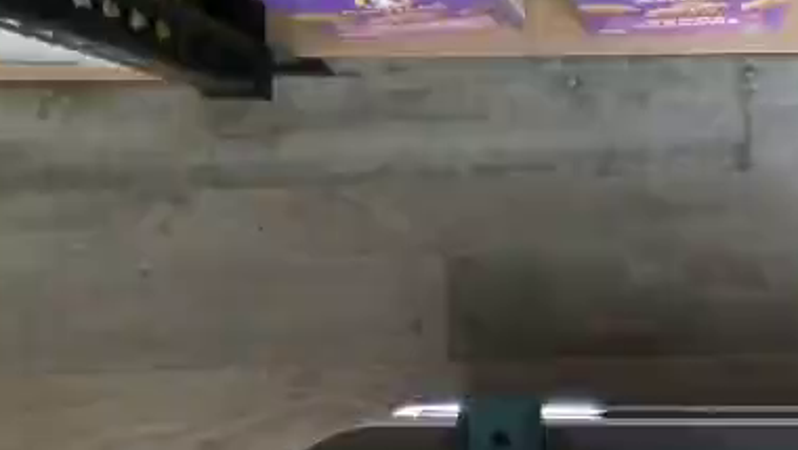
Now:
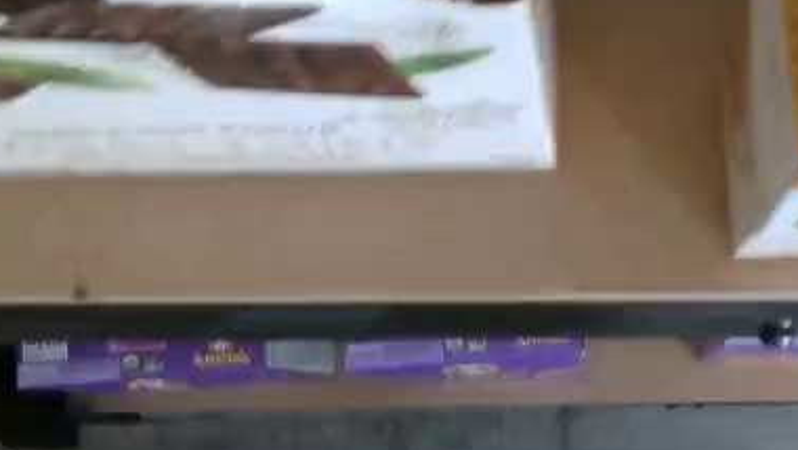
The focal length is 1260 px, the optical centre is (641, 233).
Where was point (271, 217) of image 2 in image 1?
out of view
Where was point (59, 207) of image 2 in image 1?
out of view
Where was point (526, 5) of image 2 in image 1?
out of view
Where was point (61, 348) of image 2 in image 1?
out of view
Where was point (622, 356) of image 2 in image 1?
out of view
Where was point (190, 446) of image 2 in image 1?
[380, 99]
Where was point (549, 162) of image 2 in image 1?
out of view
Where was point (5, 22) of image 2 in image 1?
out of view
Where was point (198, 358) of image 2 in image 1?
out of view
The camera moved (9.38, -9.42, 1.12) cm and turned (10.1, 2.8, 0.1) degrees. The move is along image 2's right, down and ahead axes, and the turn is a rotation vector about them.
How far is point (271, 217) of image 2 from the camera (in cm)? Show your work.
In image 1: out of view, so can't triangulate
Depth by eye ≈ 28.8 cm
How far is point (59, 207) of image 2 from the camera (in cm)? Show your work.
In image 1: out of view, so can't triangulate
Depth by eye ≈ 28.7 cm
